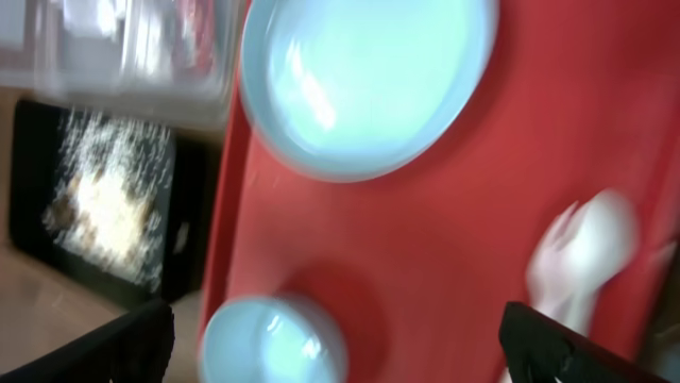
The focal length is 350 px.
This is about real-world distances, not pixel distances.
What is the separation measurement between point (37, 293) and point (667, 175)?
26.12 inches

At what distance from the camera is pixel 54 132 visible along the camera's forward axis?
420 mm

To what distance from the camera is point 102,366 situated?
0.220 feet

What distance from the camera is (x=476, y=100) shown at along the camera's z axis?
0.225 metres

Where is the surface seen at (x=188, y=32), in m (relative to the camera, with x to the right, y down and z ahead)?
(-0.133, -0.142, 0.307)

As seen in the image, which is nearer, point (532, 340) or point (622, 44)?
point (532, 340)

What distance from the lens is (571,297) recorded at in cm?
20.0

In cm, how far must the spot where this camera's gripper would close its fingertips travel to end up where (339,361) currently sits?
17.7

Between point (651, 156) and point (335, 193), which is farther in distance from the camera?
point (335, 193)

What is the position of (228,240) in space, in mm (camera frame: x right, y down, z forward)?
(-97, 45, 312)

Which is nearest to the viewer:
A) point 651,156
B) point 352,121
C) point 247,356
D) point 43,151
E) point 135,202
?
point 651,156

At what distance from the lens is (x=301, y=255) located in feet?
0.938

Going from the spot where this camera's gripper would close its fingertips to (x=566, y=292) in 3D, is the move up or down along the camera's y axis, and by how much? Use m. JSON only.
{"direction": "down", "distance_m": 0.025}

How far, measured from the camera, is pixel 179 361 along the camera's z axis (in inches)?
14.02

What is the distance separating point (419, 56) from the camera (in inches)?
9.35

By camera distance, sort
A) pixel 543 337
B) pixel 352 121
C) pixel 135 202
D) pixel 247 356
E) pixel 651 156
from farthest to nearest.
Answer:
pixel 135 202 > pixel 247 356 > pixel 352 121 > pixel 651 156 > pixel 543 337

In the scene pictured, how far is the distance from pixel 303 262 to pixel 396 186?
0.101 m

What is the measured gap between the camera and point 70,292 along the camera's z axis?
0.432 m

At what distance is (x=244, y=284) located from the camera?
31.2 cm

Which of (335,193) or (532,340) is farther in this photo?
(335,193)

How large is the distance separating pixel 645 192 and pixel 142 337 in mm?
244

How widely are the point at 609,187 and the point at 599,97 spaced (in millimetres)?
53

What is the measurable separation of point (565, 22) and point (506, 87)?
47 millimetres

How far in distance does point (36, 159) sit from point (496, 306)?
51.5 centimetres

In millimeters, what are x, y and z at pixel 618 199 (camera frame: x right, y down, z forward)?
(160, 5, 193)

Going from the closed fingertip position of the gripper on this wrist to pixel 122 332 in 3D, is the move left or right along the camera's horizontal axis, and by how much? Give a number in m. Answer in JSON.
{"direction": "left", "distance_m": 0.045}

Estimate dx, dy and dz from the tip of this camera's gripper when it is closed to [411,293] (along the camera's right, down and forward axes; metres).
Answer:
(0.055, 0.039, 0.154)
